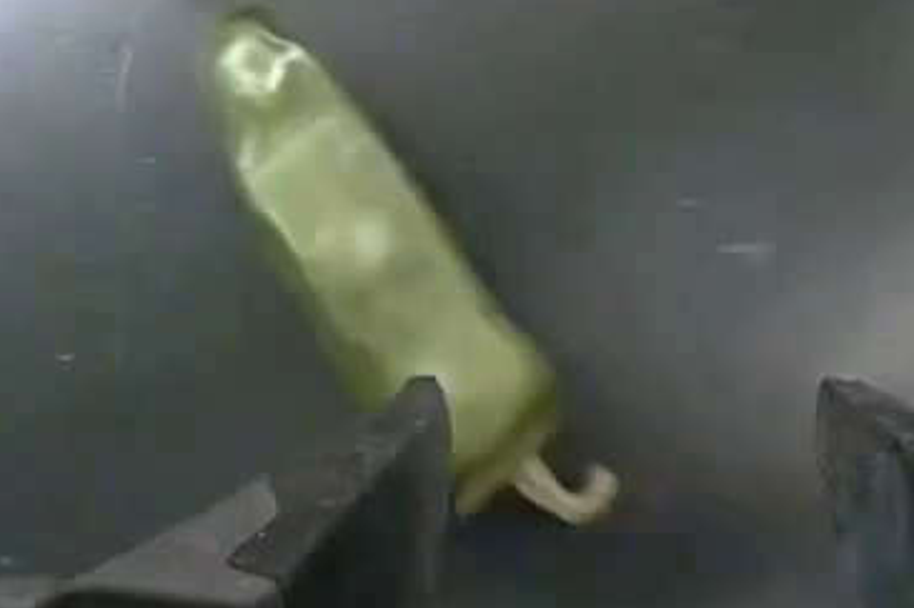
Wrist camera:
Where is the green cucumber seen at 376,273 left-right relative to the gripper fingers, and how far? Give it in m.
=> 0.05 m to the left
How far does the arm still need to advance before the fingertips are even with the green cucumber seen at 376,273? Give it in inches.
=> 2 in
